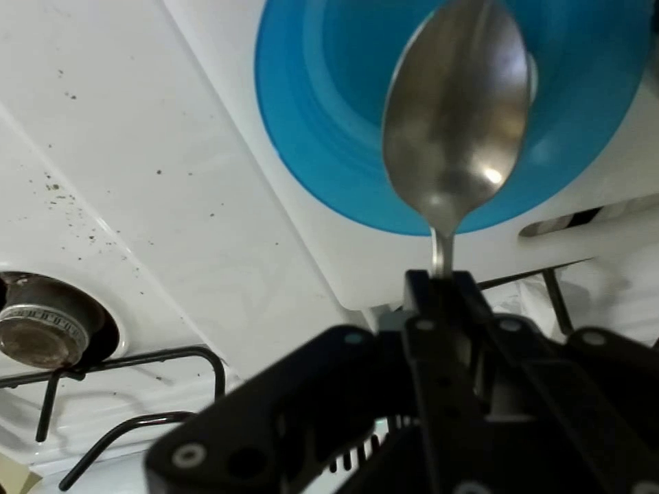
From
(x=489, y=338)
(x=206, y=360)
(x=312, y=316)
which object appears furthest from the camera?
(x=206, y=360)

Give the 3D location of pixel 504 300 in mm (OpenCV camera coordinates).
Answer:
(112, 34, 319)

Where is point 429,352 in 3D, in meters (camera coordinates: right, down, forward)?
(0.022, 0.023, 0.110)

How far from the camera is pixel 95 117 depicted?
0.234 metres

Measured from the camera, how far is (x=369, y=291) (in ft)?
0.947

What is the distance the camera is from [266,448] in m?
0.087

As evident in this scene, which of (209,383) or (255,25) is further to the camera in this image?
(209,383)

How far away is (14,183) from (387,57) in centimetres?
22.3

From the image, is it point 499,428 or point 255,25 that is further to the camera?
point 255,25

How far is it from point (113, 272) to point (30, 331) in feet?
0.249

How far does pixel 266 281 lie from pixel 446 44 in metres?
0.188

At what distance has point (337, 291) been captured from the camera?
29.0cm

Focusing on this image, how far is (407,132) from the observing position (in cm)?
15.3

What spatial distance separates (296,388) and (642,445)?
0.060 metres

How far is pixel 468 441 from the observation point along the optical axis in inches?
3.06

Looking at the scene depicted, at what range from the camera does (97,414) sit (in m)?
0.441

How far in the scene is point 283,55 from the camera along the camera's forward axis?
0.173m

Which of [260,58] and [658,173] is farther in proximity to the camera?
[658,173]

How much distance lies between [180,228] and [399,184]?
155mm

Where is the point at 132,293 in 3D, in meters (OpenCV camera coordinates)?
(-0.133, 0.032, 0.346)

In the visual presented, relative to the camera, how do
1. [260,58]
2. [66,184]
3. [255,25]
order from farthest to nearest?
1. [66,184]
2. [255,25]
3. [260,58]

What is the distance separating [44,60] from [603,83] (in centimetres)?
21.9

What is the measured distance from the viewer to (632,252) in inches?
11.61
